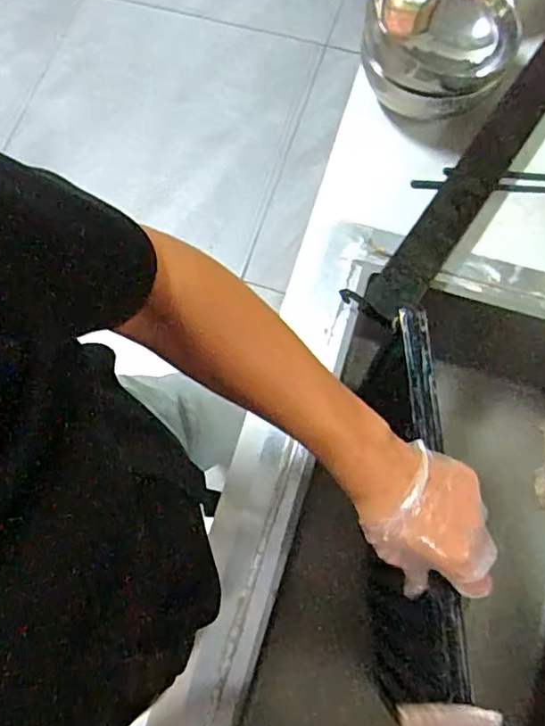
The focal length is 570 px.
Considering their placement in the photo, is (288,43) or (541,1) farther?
(288,43)

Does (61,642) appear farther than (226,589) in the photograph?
No

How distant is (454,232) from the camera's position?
672mm

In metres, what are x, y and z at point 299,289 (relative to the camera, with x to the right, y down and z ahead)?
(0.030, -0.089, 0.678)

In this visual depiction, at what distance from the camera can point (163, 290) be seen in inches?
13.36

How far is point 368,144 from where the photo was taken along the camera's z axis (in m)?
0.71

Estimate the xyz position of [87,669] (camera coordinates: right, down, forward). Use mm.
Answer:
(-131, 214, 404)

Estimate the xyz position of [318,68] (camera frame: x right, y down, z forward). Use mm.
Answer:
(137, -910, 1749)

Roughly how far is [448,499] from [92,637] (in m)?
0.28

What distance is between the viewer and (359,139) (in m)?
0.71

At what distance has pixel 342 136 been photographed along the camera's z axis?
71.4 cm

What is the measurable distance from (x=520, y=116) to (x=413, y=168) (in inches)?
5.64

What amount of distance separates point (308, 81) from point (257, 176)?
1.061 ft

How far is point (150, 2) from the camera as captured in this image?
175.7cm

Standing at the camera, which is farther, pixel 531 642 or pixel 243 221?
pixel 243 221

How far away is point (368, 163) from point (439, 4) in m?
0.19

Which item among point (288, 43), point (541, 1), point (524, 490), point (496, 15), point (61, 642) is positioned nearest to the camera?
point (61, 642)

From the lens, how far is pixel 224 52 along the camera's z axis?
173.6cm

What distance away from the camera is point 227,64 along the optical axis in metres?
1.73

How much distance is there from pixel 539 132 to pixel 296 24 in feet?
4.29

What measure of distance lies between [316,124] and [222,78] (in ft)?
1.06

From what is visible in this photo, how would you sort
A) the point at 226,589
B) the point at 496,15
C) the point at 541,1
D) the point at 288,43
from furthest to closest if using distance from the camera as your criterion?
the point at 288,43
the point at 541,1
the point at 496,15
the point at 226,589

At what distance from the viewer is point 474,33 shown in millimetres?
657
